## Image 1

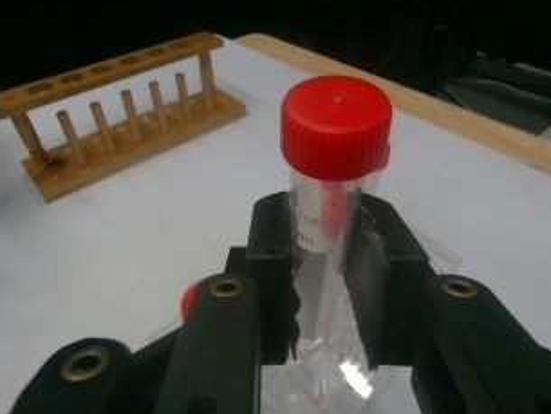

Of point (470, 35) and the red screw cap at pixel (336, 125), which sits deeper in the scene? point (470, 35)
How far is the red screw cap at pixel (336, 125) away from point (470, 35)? 1992 millimetres
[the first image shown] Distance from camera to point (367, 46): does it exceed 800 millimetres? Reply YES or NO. YES
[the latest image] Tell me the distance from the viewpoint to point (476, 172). 389 millimetres
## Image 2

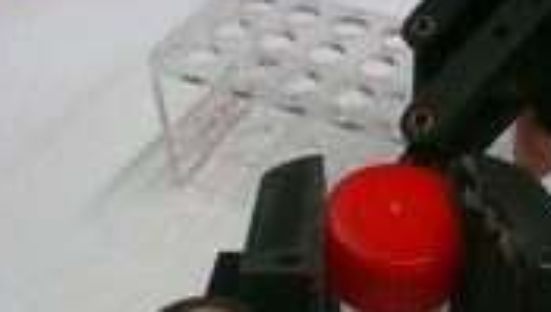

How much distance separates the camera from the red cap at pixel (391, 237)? 84 millimetres
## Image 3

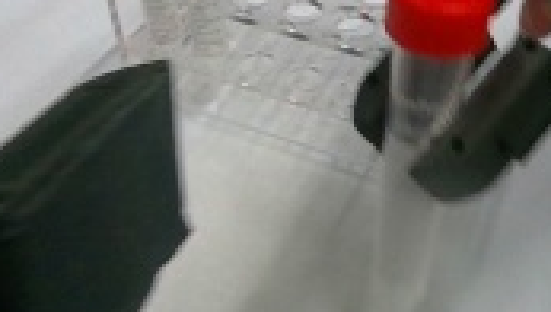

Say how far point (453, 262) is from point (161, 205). 209 millimetres
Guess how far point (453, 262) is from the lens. 282 millimetres
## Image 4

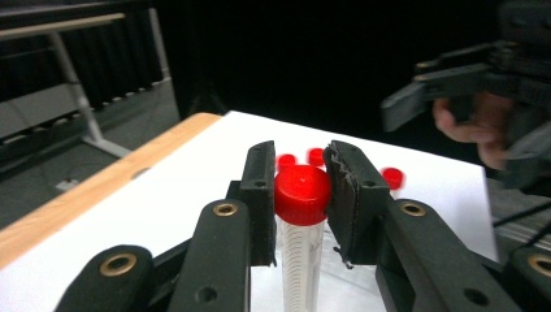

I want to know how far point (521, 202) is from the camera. 1221 millimetres
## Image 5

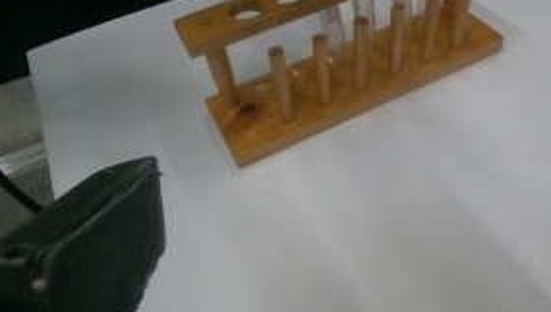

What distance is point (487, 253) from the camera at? 229 millimetres
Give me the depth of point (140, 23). 445 millimetres
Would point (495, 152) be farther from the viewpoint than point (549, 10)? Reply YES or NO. NO
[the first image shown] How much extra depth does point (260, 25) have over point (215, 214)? 1290 millimetres
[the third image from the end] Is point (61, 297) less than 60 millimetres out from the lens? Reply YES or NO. NO
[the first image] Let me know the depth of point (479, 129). 481 millimetres
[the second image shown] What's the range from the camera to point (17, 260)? 310 millimetres
